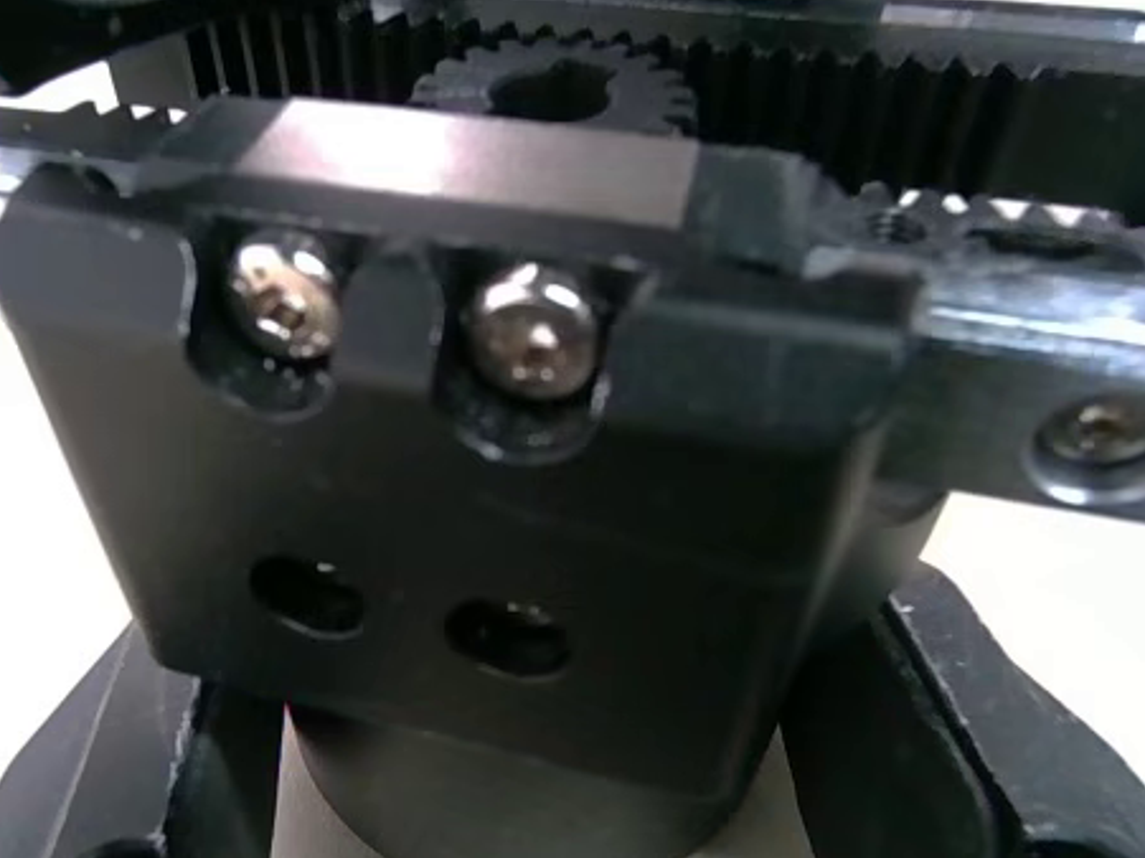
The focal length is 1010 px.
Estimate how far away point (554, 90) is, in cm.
6.1
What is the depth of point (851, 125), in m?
0.06
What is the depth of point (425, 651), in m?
0.05
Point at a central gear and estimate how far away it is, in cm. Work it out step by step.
Pixel: (582, 82)
Edges: (438, 67), (693, 95)
Size in the image = √((693 − 438)² + (95 − 67)²) = 257 px
True size ≈ 1.6 cm
Distance = focal length × true size / size in the image = 1010 × 1.6 / 257 = 6.3 cm
